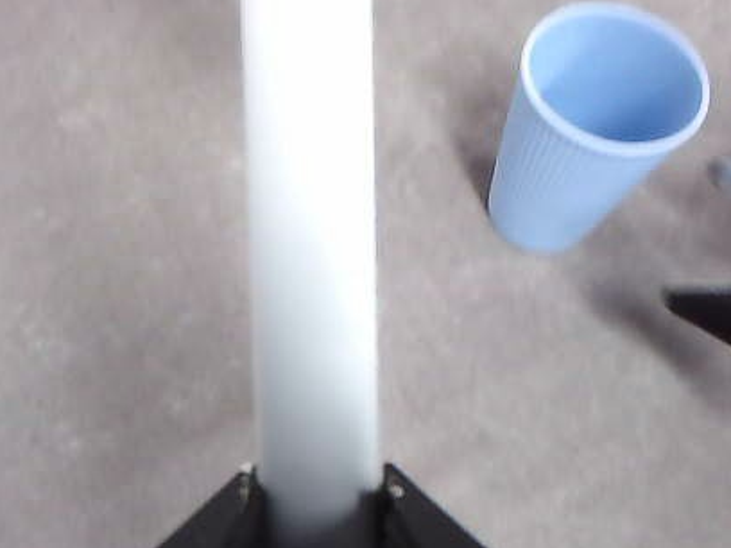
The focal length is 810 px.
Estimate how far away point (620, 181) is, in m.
0.37
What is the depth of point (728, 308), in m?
0.35
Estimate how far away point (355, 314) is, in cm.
11.4
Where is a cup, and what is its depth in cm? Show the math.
Position in the image: (611, 94)
Edge pixels: (575, 242), (632, 7)
Size in pixels = sqrt((632 - 575)^2 + (242 - 7)^2) = 242 px
Actual size ≈ 11.6 cm
Distance from the camera = focal length * actual size / size in pixels = 810 * 11.6 / 242 = 38.8 cm
